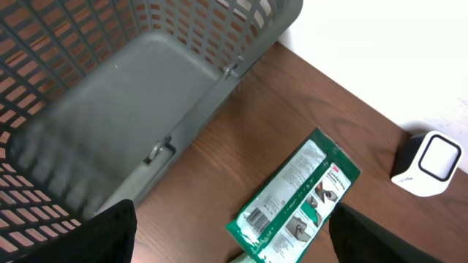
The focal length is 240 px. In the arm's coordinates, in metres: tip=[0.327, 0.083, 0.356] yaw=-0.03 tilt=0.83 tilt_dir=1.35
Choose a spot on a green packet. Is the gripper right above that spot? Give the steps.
Green packet: pixel (275, 226)
Spot straight below the gripper: (192, 218)
Error right in the image ≈ 0.146 m
Error up in the image ≈ -0.012 m
Image right, in the arm's axes = (cos(yaw), sin(yaw)) = (cos(-0.03), sin(-0.03)) = (1.000, -0.030)
Image up, in the arm's axes = (-sin(yaw), cos(yaw)) = (0.030, 1.000)
Move = error right · image right + error up · image up = 0.146 · (1.000, -0.030) + (-0.012) · (0.030, 1.000) = (0.146, -0.016) m
New position = tip + move = (0.327, 0.083) + (0.146, -0.016) = (0.473, 0.067) m
Length of the move = √(0.146² + (-0.016)²) = 0.147 m
Lined up (within 0.02 m)? 0.147 ≥ 0.02, so no
